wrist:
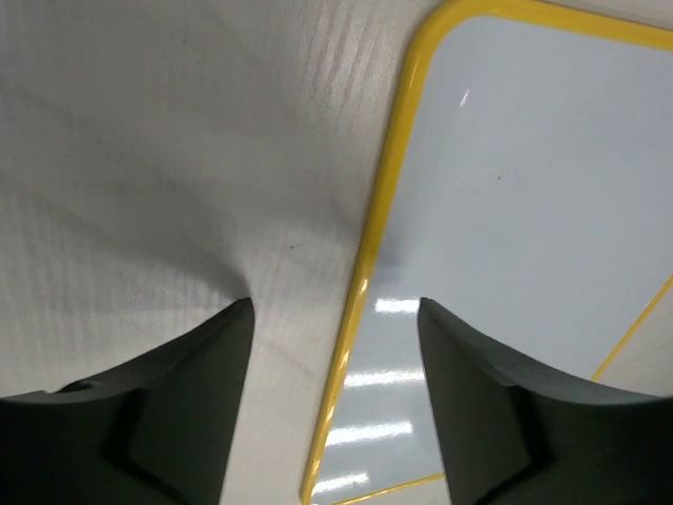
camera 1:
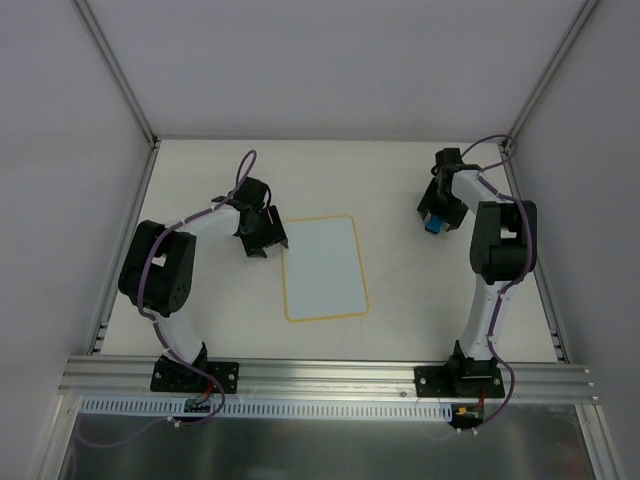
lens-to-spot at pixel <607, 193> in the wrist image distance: 7.2 inches
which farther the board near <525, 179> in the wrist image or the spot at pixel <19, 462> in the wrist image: the board near <525, 179> in the wrist image
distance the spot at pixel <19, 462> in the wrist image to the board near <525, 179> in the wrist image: 6.6 inches
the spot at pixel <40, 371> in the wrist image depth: 5.8 inches
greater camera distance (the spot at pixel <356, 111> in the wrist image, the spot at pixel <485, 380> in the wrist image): the spot at pixel <356, 111> in the wrist image
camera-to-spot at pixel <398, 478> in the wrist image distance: 11.9 inches
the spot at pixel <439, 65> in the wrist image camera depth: 4.9 inches
